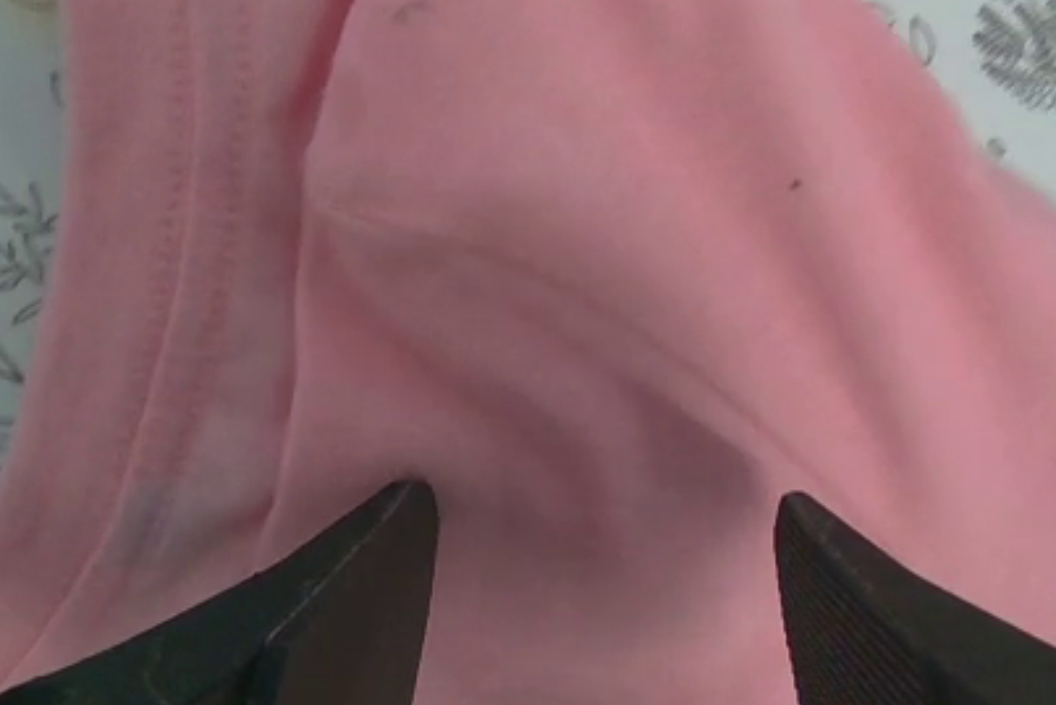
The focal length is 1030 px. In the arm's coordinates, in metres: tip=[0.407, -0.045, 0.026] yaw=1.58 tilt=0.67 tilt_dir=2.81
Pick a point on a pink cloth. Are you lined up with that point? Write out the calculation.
Pink cloth: at (501, 176)
Where the gripper would land if it went straight down: (582, 493)
Offset right in the image ≈ -0.012 m
Offset up in the image ≈ 0.048 m
Image right, in the arm's axes = (cos(yaw), sin(yaw)) = (cos(1.58), sin(1.58)) = (-0.009, 1.000)
Image up, in the arm's axes = (-sin(yaw), cos(yaw)) = (-1.000, -0.009)
Move = offset right × image right + offset up × image up = -0.012 × (-0.009, 1.000) + 0.048 × (-1.000, -0.009) = (-0.048, -0.012) m
Target = tip + move = (0.407, -0.045) + (-0.048, -0.012) = (0.359, -0.057) m
Distance to move = √((-0.048)² + (-0.012)²) = 0.049 m
Lined up (within 0.02 m)? 0.049 ≥ 0.02, so no
